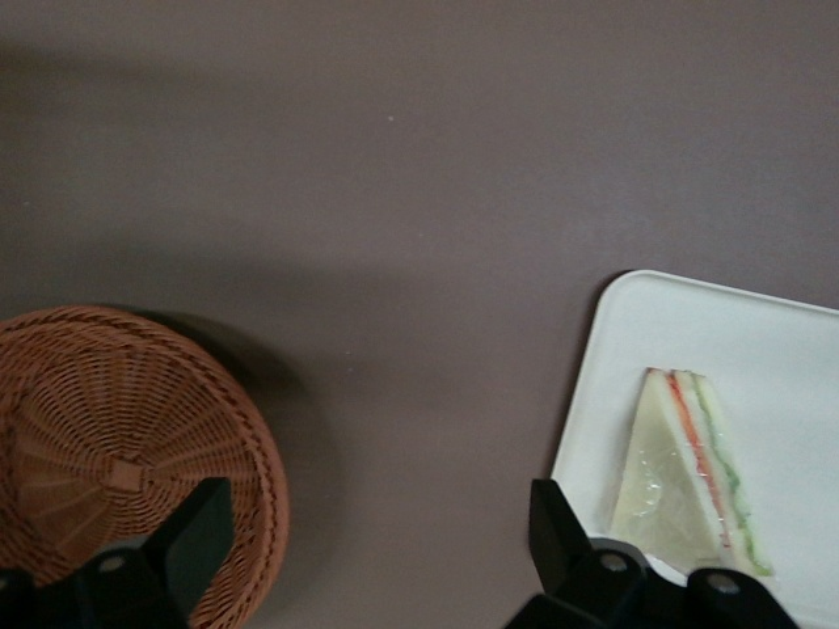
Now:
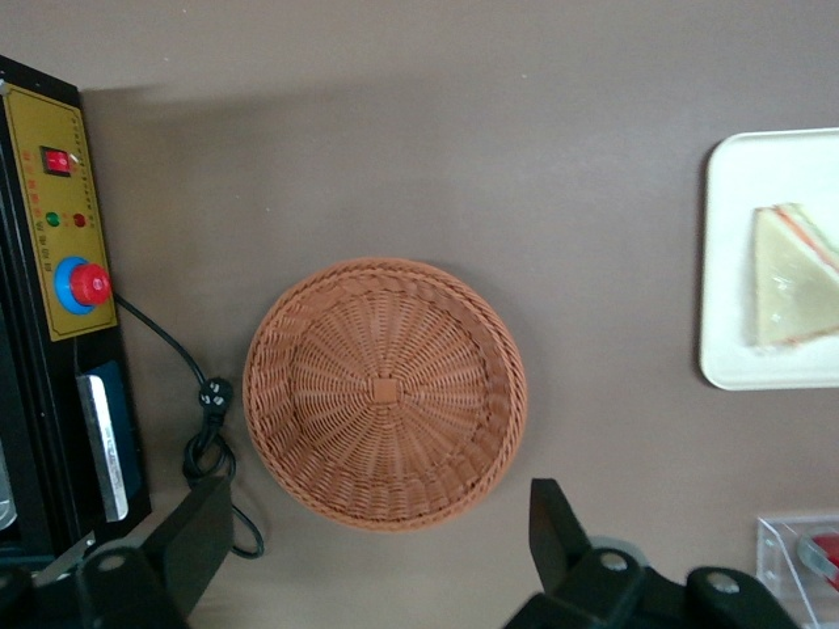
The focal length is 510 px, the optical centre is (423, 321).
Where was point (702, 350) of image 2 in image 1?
hidden
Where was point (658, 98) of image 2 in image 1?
[558, 195]
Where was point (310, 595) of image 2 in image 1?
out of view
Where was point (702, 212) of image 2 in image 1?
[580, 355]
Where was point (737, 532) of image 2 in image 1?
out of view
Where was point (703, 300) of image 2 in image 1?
[556, 464]
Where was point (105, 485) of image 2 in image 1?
out of view
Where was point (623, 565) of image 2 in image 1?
on the gripper
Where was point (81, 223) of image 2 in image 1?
out of view
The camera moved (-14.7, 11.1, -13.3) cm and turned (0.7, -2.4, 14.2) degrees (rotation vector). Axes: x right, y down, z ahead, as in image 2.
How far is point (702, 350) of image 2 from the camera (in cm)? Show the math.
Match in image 1: hidden, so can't triangulate
Depth ≈ 54.5 cm
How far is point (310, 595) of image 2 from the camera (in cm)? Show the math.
Match in image 1: out of view, so can't triangulate
Depth ≈ 62.4 cm
